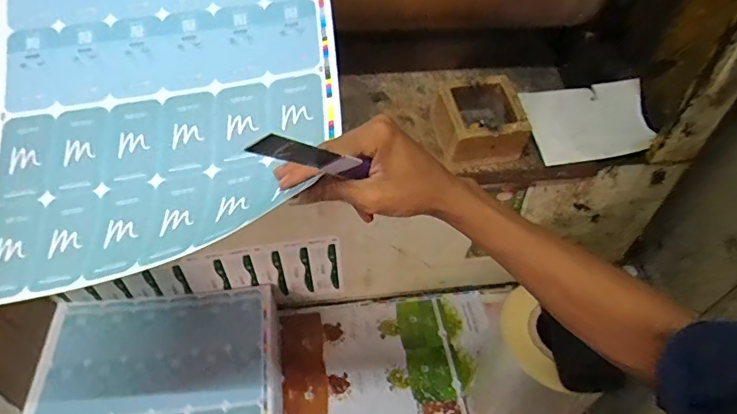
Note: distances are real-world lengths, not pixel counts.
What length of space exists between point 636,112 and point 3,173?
3.096 feet

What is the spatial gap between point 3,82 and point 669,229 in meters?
1.290

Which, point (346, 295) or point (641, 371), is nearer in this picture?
point (641, 371)

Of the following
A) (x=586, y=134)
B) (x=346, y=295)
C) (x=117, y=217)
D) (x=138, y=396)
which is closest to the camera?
(x=117, y=217)

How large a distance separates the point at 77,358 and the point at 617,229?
1000 mm

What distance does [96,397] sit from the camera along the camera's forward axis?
30.74 inches

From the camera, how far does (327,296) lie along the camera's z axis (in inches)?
39.35

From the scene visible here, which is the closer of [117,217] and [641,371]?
[641,371]

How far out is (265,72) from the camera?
500 mm

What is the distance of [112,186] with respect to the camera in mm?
473

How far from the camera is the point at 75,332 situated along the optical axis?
84.9cm

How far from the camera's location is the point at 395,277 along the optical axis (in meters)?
0.996

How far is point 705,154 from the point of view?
101.8 centimetres

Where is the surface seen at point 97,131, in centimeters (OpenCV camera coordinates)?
(-27.3, -7.6, 49.6)

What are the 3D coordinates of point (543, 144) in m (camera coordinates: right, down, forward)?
(0.307, -0.110, 0.843)

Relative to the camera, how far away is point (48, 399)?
768mm

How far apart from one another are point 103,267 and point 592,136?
794 millimetres

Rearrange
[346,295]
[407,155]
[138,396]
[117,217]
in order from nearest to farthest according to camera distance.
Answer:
1. [407,155]
2. [117,217]
3. [138,396]
4. [346,295]

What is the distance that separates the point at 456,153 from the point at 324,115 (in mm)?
326

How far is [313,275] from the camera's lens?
95.2 cm

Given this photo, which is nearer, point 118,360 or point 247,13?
point 247,13

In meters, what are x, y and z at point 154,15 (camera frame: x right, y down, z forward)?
(-0.231, -0.207, 0.530)

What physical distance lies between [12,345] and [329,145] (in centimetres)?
65.1
